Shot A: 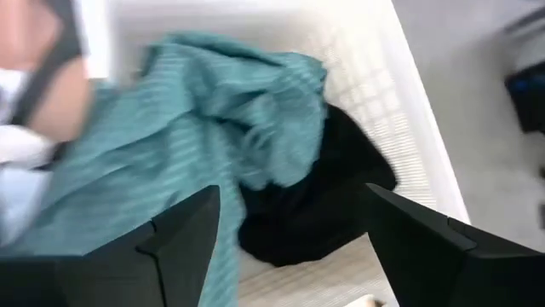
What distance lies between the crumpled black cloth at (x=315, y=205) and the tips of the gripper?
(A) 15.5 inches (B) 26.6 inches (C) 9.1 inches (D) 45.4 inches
C
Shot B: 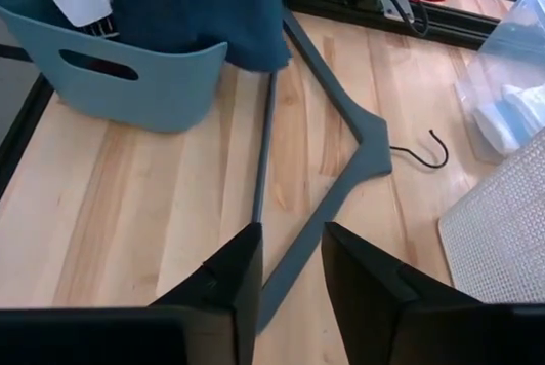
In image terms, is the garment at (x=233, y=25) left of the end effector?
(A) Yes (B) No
A
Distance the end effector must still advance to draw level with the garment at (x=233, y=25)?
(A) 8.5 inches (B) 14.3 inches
A
